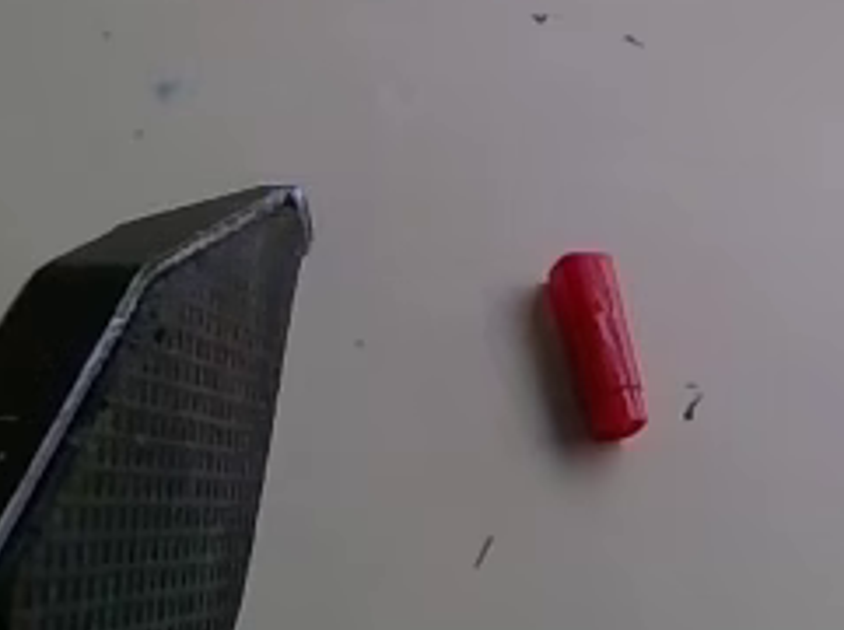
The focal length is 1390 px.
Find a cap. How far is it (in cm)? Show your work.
Position in the image: (593, 341)
Endpoints: (576, 252), (616, 437)
Size in the image = √((616 - 576)² + (437 - 252)²) = 189 px
Physical size ≈ 3.3 cm
Depth = focal length · physical size / size in the image = 1390 · 3.3 / 189 = 24.3 cm
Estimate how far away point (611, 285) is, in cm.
24.1
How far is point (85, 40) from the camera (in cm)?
24.5
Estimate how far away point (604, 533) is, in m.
0.224
